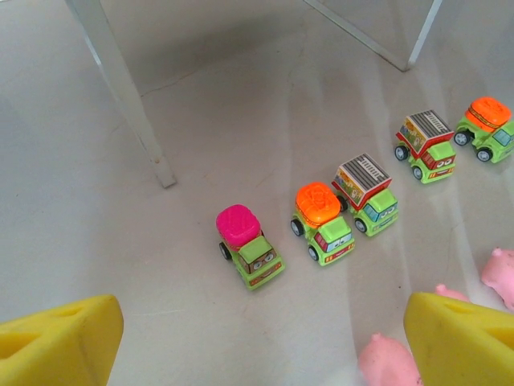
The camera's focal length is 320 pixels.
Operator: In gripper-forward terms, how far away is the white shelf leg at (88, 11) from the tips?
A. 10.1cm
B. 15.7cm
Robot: A
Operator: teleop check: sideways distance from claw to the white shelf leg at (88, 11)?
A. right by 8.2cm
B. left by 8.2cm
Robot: B
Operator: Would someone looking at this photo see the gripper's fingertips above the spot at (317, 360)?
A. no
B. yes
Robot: B
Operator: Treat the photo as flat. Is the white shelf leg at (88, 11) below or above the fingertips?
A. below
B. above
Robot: B
